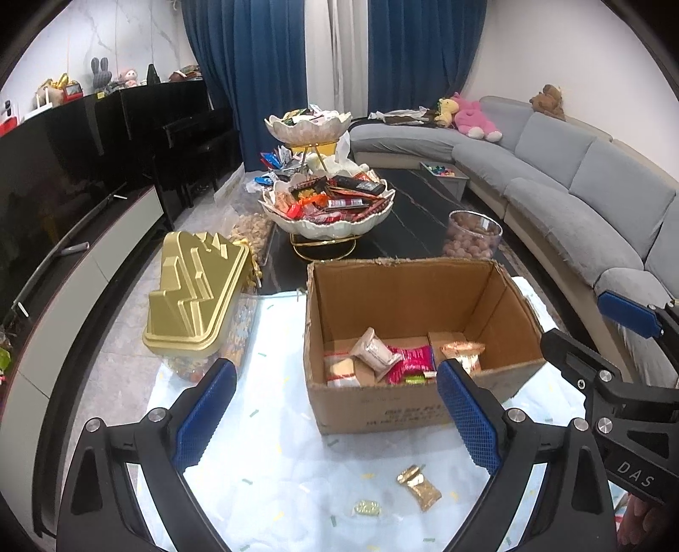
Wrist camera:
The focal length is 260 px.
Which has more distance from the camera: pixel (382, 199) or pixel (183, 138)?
pixel (183, 138)
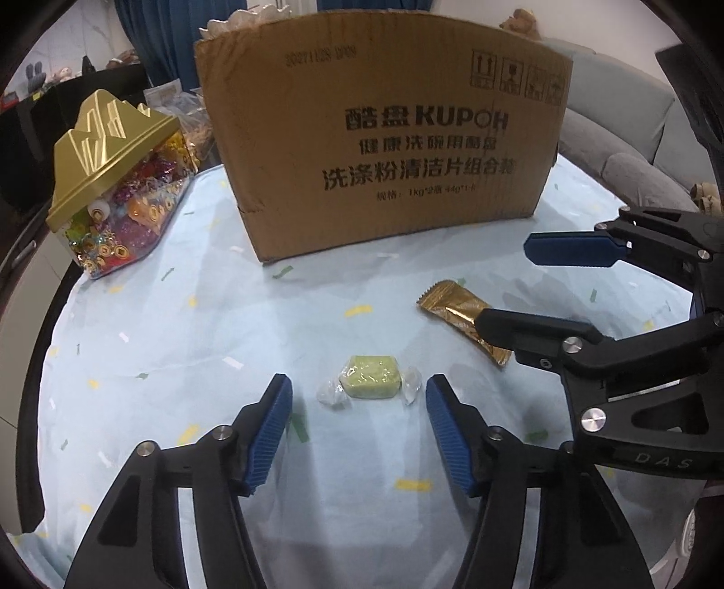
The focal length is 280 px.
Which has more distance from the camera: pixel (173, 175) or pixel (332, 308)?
pixel (173, 175)
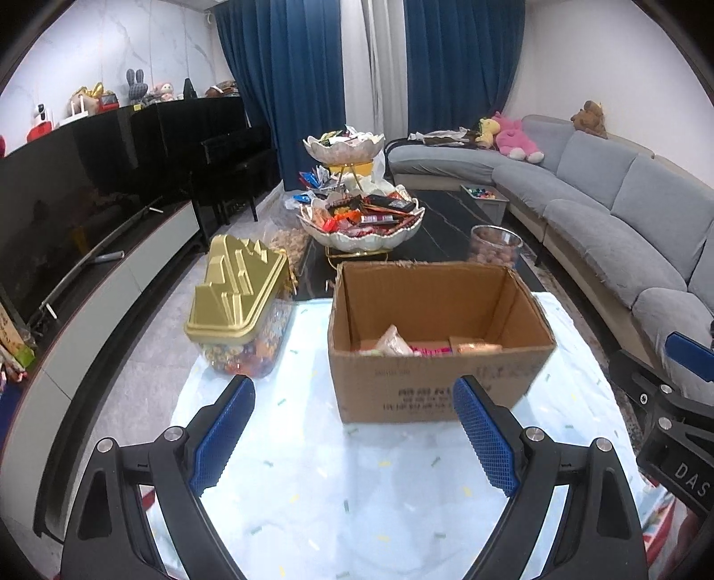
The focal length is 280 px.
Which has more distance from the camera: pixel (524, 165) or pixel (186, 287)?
pixel (524, 165)
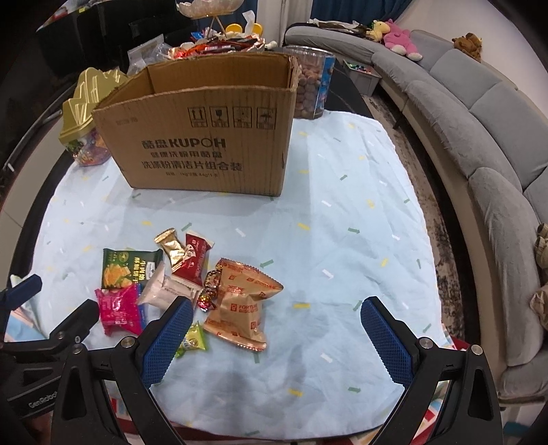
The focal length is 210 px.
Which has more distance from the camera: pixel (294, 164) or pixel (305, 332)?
pixel (294, 164)
